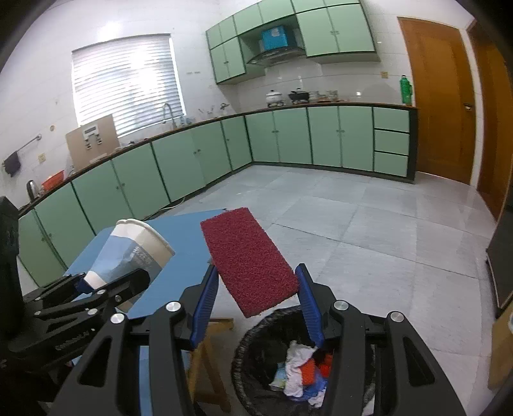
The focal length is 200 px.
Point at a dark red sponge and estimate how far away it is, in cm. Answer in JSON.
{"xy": [255, 272], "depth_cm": 11.0}
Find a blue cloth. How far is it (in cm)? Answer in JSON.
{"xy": [186, 269], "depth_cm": 34.2}
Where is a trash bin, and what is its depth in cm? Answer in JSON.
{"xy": [264, 346], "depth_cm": 42.0}
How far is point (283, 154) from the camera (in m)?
2.316
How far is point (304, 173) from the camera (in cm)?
211.6
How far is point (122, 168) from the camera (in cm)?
139.8
